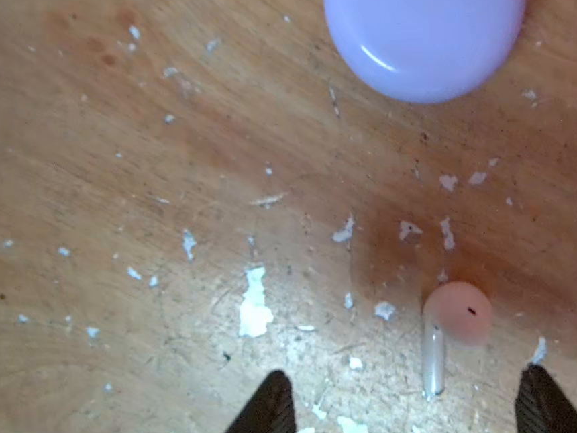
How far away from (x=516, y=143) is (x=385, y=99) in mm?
39

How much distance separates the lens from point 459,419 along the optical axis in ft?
0.443

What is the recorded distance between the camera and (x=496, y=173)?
11.6cm

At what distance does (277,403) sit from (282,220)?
52 millimetres

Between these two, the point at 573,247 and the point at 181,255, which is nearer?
the point at 573,247

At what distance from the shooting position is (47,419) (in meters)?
0.168

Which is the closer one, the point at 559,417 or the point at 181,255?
the point at 559,417

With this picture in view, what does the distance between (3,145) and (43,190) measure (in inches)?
0.64

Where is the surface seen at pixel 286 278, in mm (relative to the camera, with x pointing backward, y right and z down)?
(-139, 1, 16)

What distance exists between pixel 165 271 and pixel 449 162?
3.42 inches

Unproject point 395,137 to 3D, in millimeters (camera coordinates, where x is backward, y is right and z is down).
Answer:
(-122, 30, -21)

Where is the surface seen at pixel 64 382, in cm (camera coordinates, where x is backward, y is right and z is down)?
(-16.4, -6.1, 4.3)

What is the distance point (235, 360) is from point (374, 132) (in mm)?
74

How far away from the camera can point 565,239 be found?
0.115 m

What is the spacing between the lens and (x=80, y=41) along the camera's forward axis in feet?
0.459

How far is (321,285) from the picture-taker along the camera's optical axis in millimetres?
137

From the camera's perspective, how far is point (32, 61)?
14.5 cm

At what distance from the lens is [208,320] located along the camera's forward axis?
148 mm

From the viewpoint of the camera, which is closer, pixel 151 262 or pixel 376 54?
pixel 376 54

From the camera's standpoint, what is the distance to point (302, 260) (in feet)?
0.449

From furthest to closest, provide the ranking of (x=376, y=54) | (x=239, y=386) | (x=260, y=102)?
(x=239, y=386) > (x=260, y=102) > (x=376, y=54)

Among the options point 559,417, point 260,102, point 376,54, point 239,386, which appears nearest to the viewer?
point 559,417

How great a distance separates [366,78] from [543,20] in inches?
2.05
